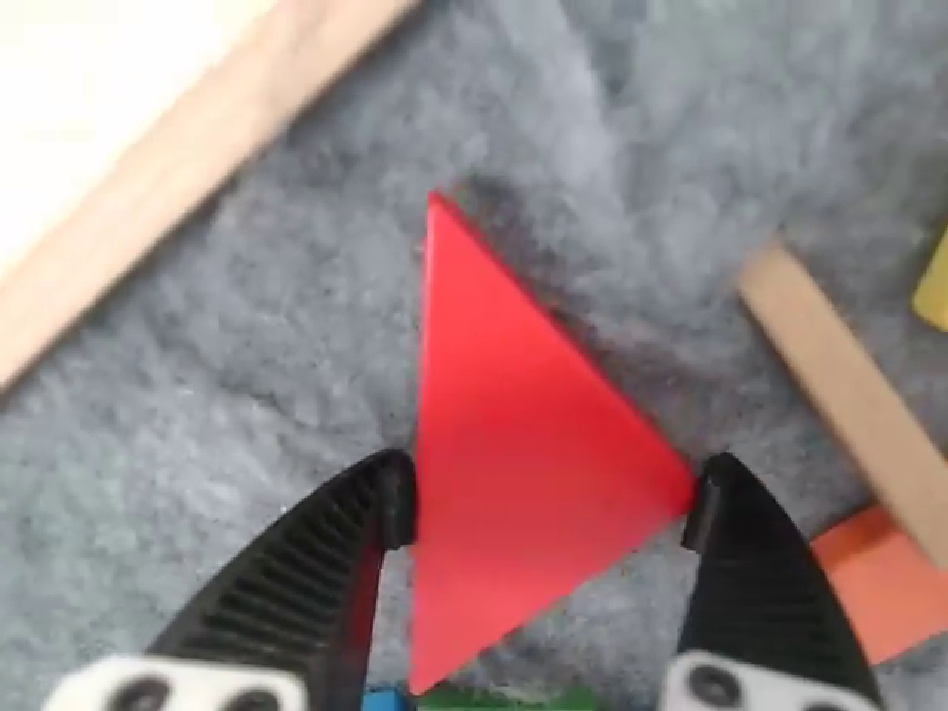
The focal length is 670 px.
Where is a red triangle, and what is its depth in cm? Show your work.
Position in the image: (544, 474)
Endpoints: (416, 443), (672, 451)
Apparent span = sqrt((672 - 416)**2 + (451 - 443)**2) = 256 px
Physical span ~ 4.2 cm
Depth = focal length * physical span / apparent span = 670 * 4.2 / 256 = 11.0 cm
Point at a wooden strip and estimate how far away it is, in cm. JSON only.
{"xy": [899, 462], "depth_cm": 9.1}
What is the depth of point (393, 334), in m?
0.107
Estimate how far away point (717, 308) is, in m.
0.103
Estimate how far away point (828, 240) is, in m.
0.098
